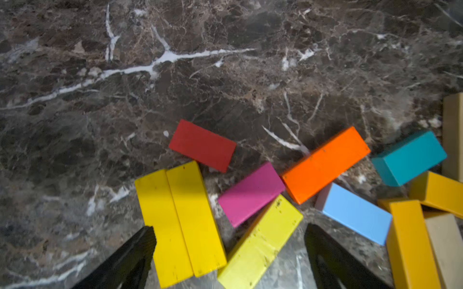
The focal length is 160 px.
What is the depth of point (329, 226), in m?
0.16
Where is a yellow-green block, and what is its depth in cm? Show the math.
Location: (260, 240)
Endpoints: (244, 235), (275, 257)
Apparent size = √((275 - 244)² + (257 - 235)²) = 38 px
True size ≈ 3.3 cm
Depth = focal length · true size / apparent size = 160 · 3.3 / 38 = 13.9 cm
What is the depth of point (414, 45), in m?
0.20
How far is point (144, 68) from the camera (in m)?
0.18
